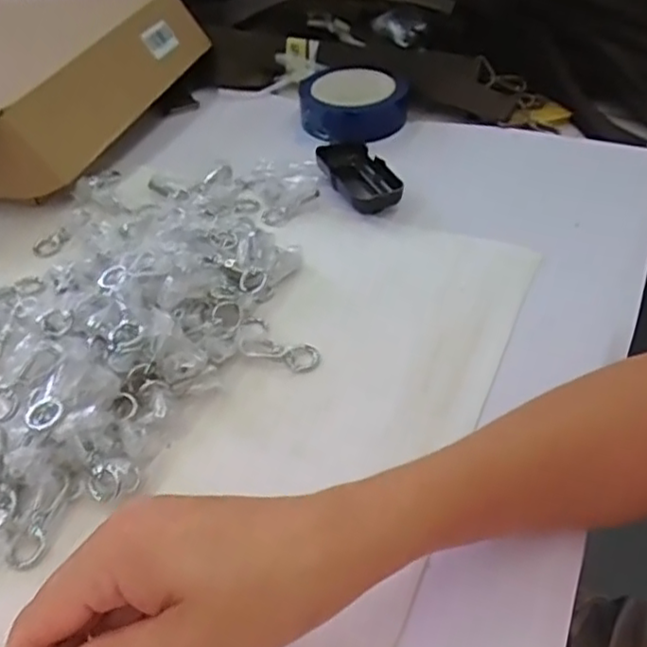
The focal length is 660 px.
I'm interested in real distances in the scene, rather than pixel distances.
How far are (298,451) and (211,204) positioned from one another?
275 millimetres

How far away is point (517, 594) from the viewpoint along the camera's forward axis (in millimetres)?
341

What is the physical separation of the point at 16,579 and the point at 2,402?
0.394ft

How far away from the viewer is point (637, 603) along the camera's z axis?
51.2cm

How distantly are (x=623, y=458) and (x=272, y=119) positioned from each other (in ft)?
1.826

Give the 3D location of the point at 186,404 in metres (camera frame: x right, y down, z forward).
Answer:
(-0.090, 0.053, 0.432)

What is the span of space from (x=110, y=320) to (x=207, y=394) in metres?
0.088

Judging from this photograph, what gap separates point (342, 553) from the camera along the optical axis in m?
0.260

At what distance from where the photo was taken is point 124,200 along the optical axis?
2.011 ft

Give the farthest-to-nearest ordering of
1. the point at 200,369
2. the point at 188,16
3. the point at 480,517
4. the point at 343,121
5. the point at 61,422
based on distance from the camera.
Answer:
the point at 188,16 → the point at 343,121 → the point at 200,369 → the point at 61,422 → the point at 480,517

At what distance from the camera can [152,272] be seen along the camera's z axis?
47.0 centimetres

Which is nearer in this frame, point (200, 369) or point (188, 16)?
point (200, 369)

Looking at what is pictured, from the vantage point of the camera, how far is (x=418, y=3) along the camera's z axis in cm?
73.9

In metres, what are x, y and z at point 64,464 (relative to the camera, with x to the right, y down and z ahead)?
(-0.157, 0.086, 0.400)

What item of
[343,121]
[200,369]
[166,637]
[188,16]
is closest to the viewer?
[166,637]

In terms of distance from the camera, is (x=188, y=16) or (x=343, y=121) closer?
(x=343, y=121)

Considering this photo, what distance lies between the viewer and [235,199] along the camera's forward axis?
0.617 meters

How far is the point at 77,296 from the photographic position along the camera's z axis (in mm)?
490

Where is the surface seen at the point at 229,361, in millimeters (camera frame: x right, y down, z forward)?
(-66, 27, 461)

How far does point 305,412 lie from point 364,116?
0.385m

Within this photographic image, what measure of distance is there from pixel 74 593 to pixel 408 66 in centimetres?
67.5

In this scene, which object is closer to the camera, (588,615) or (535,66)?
(588,615)

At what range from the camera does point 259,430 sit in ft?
1.389
